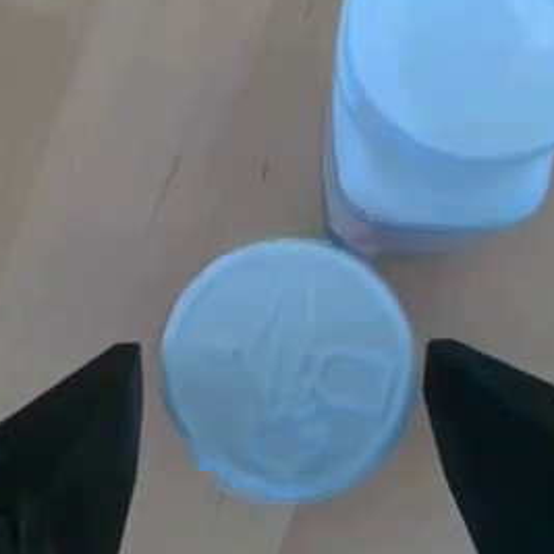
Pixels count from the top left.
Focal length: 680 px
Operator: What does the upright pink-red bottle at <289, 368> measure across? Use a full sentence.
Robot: Side to side, the width of the upright pink-red bottle at <289, 368> is about 3.6 cm.
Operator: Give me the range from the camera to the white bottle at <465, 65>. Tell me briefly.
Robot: The white bottle at <465, 65> sits 9.1 cm from the camera.
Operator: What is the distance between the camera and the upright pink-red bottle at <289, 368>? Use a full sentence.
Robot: Relative to the camera, the upright pink-red bottle at <289, 368> sits at a depth of 9.6 cm.
